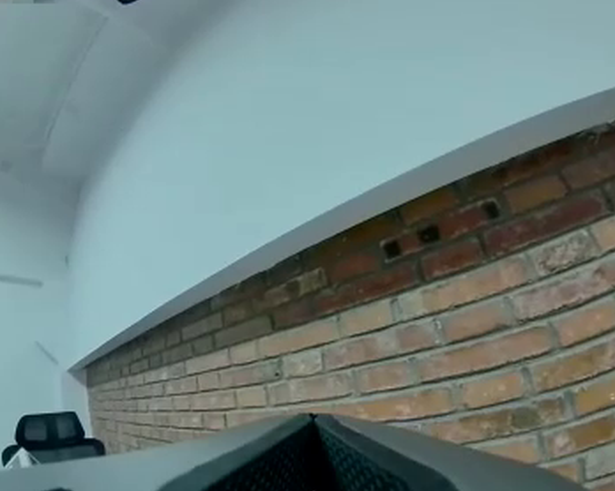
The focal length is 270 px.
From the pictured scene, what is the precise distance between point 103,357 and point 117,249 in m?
0.815

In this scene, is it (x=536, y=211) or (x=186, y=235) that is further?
(x=186, y=235)

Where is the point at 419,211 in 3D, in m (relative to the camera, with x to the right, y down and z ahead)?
(0.213, -0.069, 0.490)

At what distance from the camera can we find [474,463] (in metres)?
0.052

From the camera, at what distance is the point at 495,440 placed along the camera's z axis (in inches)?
11.92

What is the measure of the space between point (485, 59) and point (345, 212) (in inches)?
13.68

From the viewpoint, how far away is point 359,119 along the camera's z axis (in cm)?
45.1

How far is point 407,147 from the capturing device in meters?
0.386

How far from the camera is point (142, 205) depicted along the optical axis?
3.109 feet

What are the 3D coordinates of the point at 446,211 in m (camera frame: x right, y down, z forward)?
(0.254, -0.068, 0.461)

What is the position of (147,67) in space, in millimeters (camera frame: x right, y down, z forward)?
(-1069, -1220, 1533)

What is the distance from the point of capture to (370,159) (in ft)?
1.371

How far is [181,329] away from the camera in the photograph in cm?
84.4

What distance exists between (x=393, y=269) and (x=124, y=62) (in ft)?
6.922

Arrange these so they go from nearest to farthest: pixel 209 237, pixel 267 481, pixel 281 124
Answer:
1. pixel 267 481
2. pixel 281 124
3. pixel 209 237

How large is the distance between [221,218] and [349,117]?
34.7 cm

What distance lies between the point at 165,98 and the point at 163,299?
1026 millimetres

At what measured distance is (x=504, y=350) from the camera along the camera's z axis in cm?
34.4

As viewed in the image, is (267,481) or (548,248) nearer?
(267,481)

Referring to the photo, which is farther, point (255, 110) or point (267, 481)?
point (255, 110)

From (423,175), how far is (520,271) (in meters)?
0.224

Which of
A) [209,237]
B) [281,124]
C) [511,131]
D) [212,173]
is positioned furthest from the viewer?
[212,173]

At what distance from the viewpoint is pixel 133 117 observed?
4.882ft
